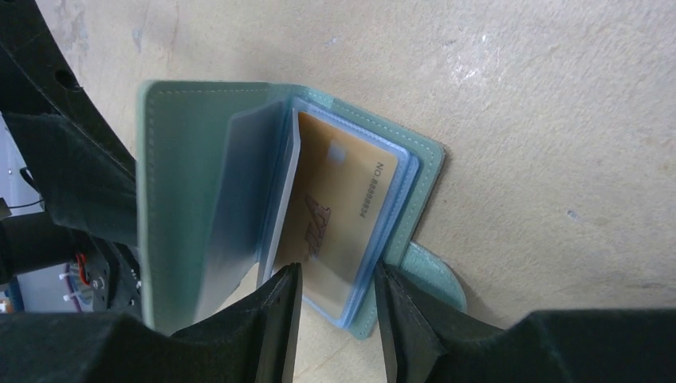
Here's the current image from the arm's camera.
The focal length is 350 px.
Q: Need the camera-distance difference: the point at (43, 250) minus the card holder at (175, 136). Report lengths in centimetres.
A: From the camera, the point at (43, 250) is more distant than the card holder at (175, 136) by 26.3 cm.
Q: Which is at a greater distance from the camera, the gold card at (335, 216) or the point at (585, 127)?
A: Of the gold card at (335, 216) and the point at (585, 127), the one sitting further away is the gold card at (335, 216).
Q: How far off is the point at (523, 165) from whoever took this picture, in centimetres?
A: The depth of the point at (523, 165) is 11.7 cm.
